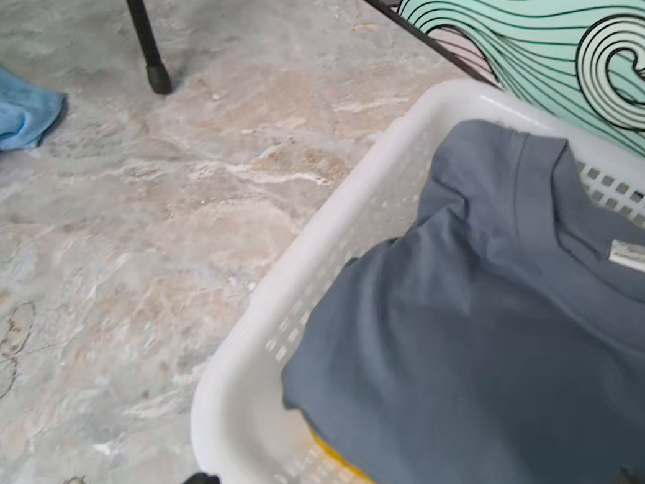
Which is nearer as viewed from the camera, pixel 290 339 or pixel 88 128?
pixel 290 339

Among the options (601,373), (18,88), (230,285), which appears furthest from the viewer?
(18,88)

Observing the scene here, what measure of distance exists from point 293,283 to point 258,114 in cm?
19.1

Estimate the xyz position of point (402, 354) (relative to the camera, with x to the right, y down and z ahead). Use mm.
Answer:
(47, 59, 241)

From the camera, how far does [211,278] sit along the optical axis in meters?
0.340

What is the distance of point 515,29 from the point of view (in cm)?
37.7

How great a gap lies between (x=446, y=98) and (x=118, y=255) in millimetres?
273

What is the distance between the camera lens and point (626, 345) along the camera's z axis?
23.6cm

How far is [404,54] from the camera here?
0.405 meters

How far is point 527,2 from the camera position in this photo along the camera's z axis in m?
0.351

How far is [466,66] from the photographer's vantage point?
1.489 ft

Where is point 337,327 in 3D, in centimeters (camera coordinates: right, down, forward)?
(1.1, 4.5, 25.3)

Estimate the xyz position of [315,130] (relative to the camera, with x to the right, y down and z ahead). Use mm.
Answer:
(-4, -96, 381)

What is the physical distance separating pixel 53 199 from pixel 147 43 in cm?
14.0

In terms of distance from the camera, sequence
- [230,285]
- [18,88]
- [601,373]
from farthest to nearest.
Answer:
[18,88], [230,285], [601,373]

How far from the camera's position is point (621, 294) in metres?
0.238

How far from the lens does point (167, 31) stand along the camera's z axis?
1.420 feet

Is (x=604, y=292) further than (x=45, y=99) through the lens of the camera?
No

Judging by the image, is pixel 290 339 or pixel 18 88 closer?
pixel 290 339

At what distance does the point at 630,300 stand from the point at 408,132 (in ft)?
0.594

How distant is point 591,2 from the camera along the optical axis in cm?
30.5

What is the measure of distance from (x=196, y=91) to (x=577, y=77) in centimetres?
36.4

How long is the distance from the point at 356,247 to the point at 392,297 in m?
0.042
